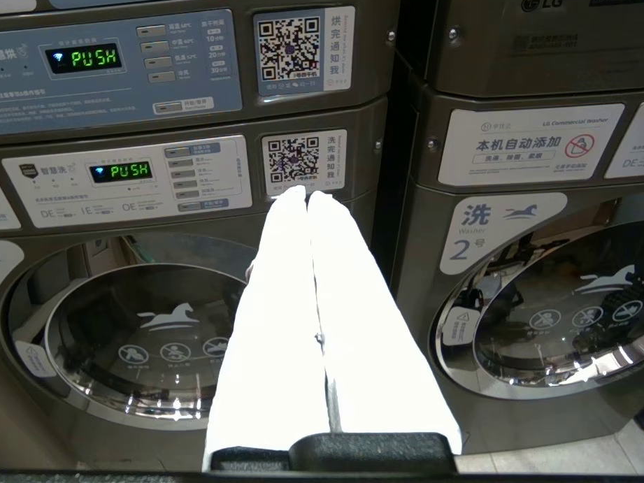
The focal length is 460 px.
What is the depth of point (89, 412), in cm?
92.1
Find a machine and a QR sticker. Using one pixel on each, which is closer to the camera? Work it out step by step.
Machine: pixel (548, 270), depth ≈ 73.4 cm
QR sticker: pixel (287, 34), depth ≈ 46.0 cm
Comparison: 46.0 < 73.4
Closer to the camera: QR sticker
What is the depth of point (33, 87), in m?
0.471
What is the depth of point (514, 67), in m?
0.491
